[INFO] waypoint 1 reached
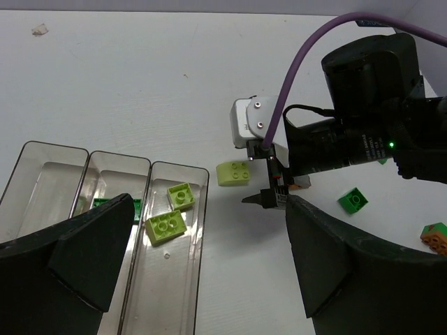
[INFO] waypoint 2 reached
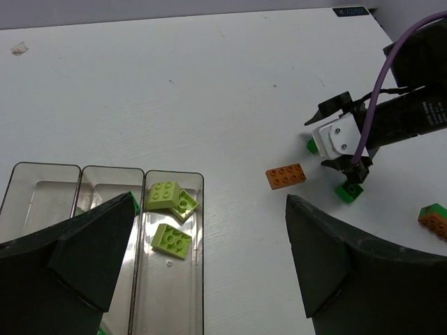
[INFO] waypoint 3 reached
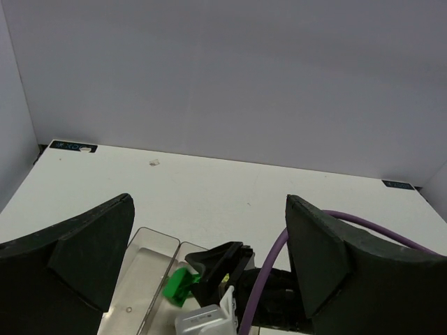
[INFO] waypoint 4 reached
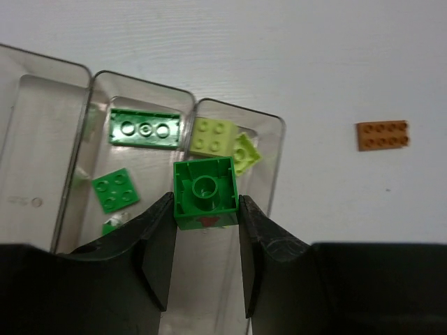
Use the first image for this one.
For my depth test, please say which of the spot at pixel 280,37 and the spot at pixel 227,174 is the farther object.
The spot at pixel 280,37
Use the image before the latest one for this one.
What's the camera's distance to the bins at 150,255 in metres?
0.51 meters
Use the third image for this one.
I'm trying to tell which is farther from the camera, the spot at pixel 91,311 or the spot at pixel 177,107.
The spot at pixel 177,107
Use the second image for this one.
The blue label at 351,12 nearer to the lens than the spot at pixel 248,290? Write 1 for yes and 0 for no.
0
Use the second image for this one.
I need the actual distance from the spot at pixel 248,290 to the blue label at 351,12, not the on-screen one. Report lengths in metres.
0.75 meters
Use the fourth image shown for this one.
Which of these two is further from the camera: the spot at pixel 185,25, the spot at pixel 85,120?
The spot at pixel 185,25
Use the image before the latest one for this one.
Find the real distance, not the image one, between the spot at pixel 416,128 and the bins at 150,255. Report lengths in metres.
0.79 meters
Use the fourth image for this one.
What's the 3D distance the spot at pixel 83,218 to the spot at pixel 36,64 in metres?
0.13 meters
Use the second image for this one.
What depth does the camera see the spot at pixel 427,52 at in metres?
0.29 meters
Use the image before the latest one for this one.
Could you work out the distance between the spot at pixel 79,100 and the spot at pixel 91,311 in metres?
0.65 meters
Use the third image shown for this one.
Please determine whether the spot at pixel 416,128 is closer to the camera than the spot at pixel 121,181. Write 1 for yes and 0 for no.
0
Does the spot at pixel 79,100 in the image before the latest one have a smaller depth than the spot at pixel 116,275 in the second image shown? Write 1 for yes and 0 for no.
0
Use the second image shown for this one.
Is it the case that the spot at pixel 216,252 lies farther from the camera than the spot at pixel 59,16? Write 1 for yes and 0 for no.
0
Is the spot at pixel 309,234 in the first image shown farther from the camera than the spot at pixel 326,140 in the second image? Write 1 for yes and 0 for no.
0
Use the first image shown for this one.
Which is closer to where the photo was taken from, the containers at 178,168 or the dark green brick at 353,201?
The containers
